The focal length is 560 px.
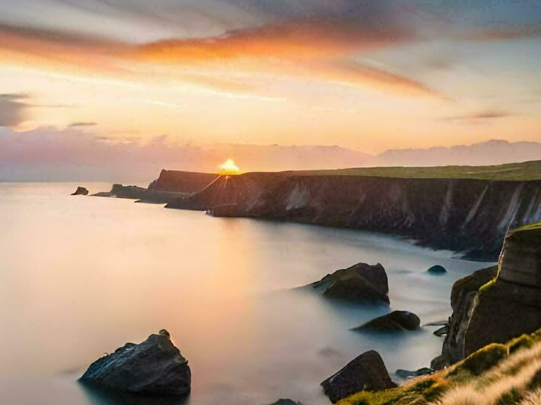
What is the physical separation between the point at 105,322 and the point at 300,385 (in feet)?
68.3

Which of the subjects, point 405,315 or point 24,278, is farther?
point 24,278

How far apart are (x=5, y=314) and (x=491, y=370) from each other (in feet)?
141

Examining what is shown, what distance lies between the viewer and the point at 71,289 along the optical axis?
60.1 metres

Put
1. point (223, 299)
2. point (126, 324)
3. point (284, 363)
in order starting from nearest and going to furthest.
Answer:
point (284, 363), point (126, 324), point (223, 299)

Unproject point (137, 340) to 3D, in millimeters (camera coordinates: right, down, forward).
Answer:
(-10281, 10663, 41784)

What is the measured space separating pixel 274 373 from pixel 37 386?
13869 mm

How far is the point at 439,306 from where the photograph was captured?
5796 centimetres

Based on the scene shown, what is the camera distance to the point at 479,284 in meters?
35.6

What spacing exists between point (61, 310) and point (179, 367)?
25555 millimetres

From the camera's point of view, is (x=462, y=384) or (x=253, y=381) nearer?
(x=462, y=384)

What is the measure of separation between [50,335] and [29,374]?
969 centimetres

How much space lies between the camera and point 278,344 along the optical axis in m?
41.2

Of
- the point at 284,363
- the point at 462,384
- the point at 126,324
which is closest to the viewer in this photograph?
the point at 462,384

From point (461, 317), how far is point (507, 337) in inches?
152

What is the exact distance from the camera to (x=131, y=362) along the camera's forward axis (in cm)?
2886

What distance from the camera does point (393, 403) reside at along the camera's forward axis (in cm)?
1717

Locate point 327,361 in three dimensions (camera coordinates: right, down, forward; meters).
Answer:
(3.35, 10.27, 36.99)

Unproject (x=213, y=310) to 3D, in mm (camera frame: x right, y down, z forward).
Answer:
(-5523, 10252, 52441)

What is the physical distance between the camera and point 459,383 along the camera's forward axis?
1680cm

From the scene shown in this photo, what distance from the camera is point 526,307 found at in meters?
29.6

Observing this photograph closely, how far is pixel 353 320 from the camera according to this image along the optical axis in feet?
159

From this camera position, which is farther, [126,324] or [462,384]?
[126,324]
